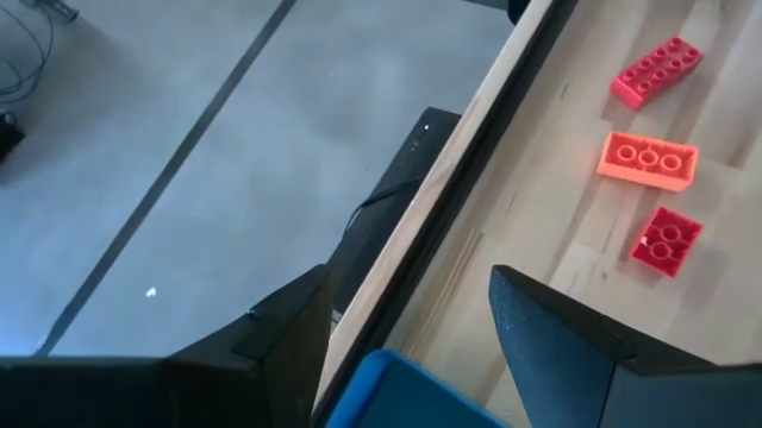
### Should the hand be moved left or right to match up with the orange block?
Measured against the claw, the orange block lies right.

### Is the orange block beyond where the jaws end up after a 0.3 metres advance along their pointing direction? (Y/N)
N

